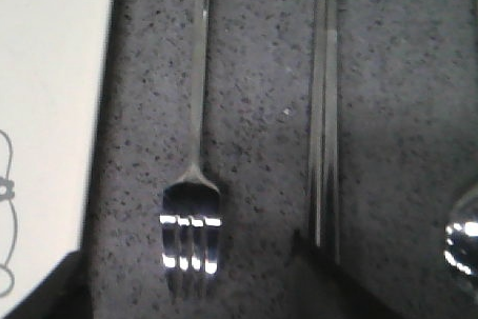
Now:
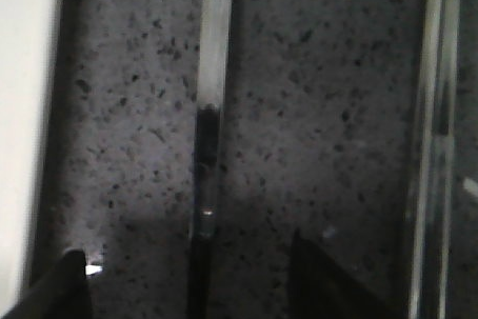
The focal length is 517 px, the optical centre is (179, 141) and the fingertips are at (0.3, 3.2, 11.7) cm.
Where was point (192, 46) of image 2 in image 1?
out of view
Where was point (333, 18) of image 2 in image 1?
out of view
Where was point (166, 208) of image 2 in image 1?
[177, 83]
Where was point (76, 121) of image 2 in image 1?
[124, 36]
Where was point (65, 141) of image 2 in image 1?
[118, 47]
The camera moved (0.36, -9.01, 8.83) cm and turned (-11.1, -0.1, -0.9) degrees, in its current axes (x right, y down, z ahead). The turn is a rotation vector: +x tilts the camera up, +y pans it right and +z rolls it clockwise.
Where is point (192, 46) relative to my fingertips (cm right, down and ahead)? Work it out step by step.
Same point in image 1: out of view, so can't triangulate
Estimated depth ≈ 14.0 cm
Right of the camera = (x - centre x) * depth / focal length = (192 - 179) * 14.0 / 517 = 0.4 cm
Down from the camera = (y - centre y) * depth / focal length = (46 - 141) * 14.0 / 517 = -2.6 cm
Offset = (right, down, depth) - fingertips = (0.4, -2.6, 14.0) - (0.3, 3.2, 11.7) = (0.1, -5.8, 2.3) cm
Is that point where the fingertips would close? no
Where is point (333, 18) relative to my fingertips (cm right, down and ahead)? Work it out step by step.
Same point in image 1: out of view, so can't triangulate
Estimated depth ≈ 13.7 cm
Right of the camera = (x - centre x) * depth / focal length = (333 - 179) * 13.7 / 517 = 4.1 cm
Down from the camera = (y - centre y) * depth / focal length = (18 - 141) * 13.7 / 517 = -3.3 cm
Offset = (right, down, depth) - fingertips = (4.1, -3.3, 13.7) - (0.3, 3.2, 11.7) = (3.8, -6.5, 2.0) cm
Is that point where the fingertips would close? no
